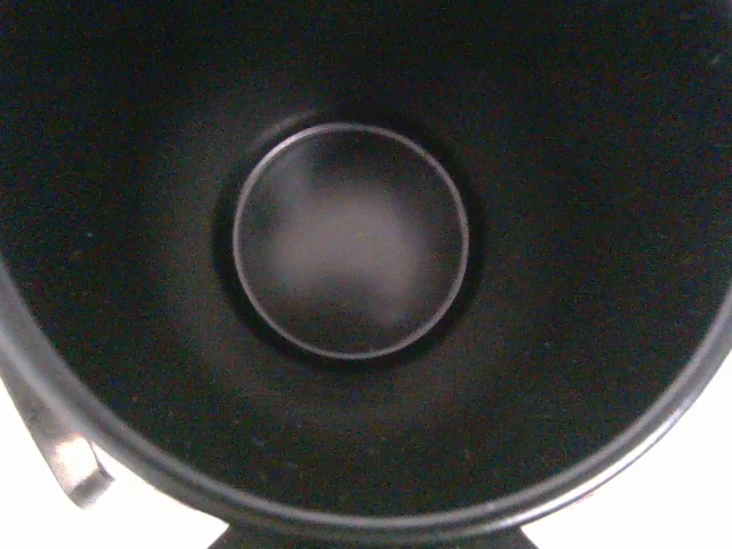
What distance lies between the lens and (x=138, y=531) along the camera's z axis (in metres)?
0.165

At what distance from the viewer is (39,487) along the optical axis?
0.162 metres

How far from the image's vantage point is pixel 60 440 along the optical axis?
0.159 meters

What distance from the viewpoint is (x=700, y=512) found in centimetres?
17.9

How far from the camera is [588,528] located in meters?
0.176

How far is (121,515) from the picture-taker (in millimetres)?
163

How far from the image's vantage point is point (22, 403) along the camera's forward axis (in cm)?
15.7

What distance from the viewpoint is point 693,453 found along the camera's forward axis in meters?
0.179
